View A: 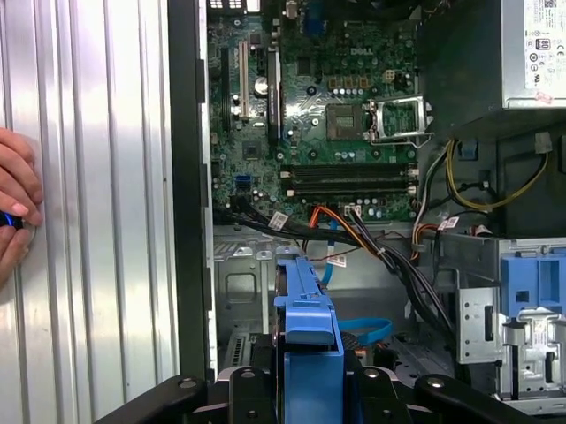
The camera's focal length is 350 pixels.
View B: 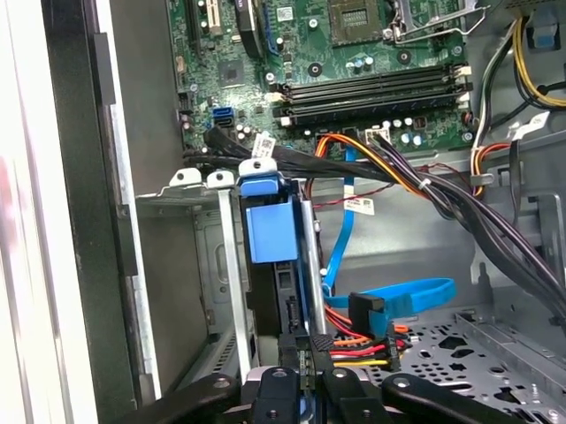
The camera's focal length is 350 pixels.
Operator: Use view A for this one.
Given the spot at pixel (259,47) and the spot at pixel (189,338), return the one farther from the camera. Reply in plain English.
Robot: The spot at pixel (259,47) is the farther one.
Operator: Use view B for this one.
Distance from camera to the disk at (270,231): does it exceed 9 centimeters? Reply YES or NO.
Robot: YES.
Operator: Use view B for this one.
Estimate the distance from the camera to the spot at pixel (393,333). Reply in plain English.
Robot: I'd say 17.2 centimeters.
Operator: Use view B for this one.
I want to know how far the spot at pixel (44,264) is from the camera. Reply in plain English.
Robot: That's 33.7 centimeters.
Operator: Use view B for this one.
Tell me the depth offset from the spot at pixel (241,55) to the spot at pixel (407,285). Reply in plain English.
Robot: Approximately -10.6 centimeters.
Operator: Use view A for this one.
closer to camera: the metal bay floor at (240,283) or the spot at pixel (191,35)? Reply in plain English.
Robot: The spot at pixel (191,35) is the nearer one.
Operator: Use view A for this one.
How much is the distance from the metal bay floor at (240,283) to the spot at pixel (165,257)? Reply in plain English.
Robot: Roughly 9.6 centimeters in a straight line.
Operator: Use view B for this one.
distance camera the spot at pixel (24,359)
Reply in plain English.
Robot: Depth: 34.1 centimeters.
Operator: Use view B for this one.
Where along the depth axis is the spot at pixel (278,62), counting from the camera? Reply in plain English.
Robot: It's 30.1 centimeters away.
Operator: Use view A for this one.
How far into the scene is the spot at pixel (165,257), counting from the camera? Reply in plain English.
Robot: That's 42.4 centimeters.
